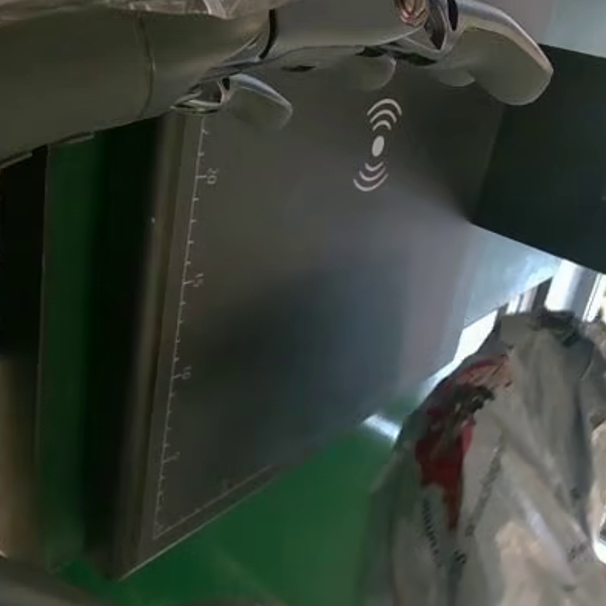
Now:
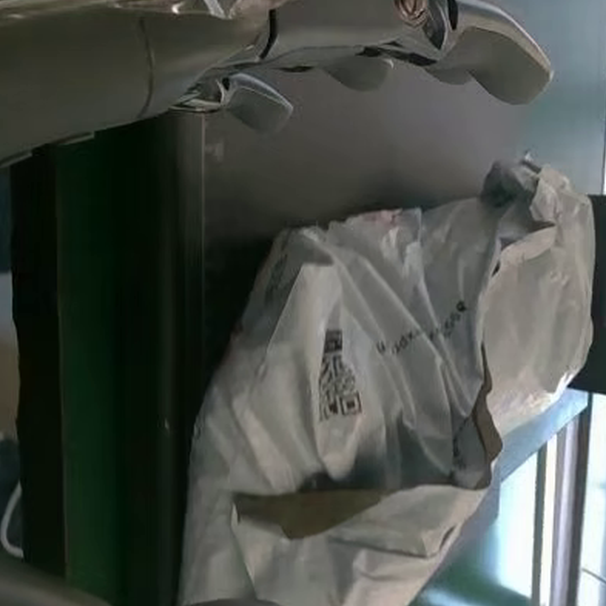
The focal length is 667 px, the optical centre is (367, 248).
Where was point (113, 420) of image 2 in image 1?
[100, 204]
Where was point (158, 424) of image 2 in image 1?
[147, 216]
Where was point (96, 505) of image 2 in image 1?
[76, 284]
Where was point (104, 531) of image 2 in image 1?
[81, 310]
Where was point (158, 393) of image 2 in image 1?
[150, 185]
